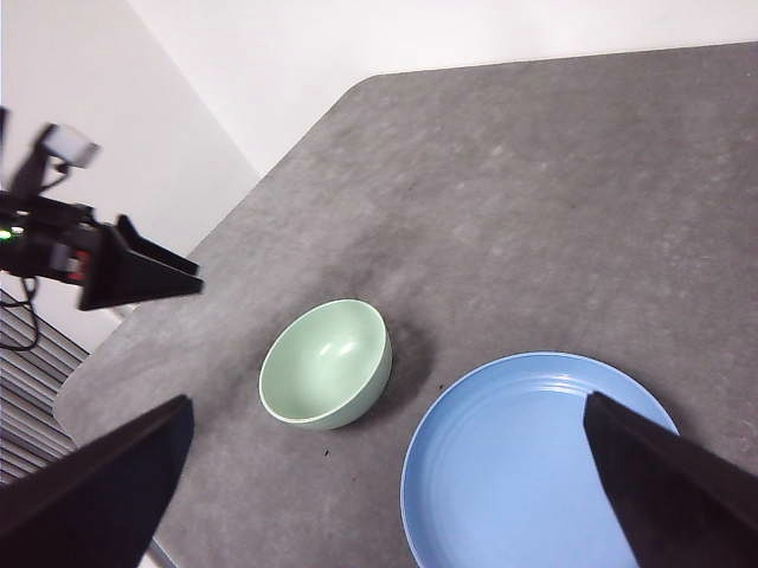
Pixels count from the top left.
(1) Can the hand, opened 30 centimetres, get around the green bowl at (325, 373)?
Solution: Yes.
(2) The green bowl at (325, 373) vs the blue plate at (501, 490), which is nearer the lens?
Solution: The blue plate.
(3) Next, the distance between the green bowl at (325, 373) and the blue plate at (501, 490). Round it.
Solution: Approximately 22 centimetres.
